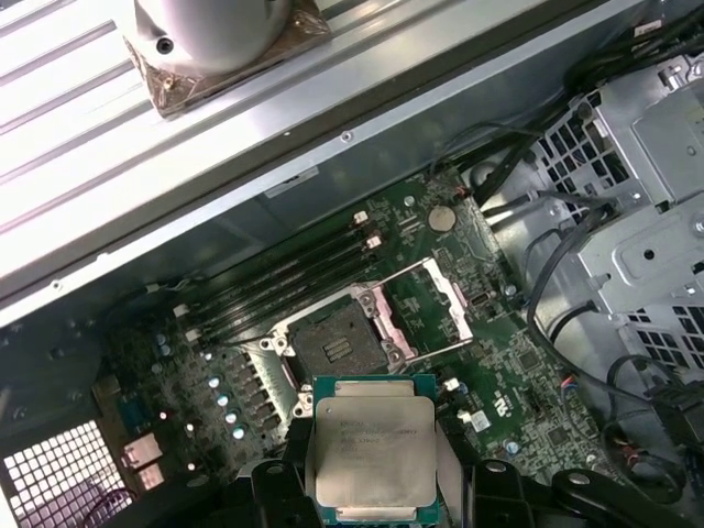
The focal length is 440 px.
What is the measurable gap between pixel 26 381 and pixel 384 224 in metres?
0.239

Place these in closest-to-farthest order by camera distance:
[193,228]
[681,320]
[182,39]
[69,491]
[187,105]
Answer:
[193,228] < [69,491] < [681,320] < [182,39] < [187,105]

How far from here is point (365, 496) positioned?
5.98 inches

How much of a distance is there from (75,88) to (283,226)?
0.242 metres

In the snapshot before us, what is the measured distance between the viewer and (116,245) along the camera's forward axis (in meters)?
0.184

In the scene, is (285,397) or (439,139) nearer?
(439,139)

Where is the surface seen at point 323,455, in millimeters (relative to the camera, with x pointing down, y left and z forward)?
(66, 9, 154)

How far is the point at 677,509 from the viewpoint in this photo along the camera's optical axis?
308 millimetres

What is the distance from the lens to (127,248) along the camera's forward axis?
183 millimetres

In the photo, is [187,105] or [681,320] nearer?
[681,320]

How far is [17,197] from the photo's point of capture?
360mm

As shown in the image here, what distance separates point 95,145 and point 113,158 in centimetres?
2.1

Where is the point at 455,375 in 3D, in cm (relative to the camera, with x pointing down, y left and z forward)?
(7.8, -7.8, 32.1)

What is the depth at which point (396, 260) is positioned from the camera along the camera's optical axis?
0.329 meters

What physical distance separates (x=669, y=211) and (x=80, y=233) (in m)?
0.418

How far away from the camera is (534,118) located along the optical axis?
12.89 inches

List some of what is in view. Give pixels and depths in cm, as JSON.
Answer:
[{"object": "raised cpu cover", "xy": [457, 303], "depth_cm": 27.6}]

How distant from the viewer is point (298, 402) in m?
0.322
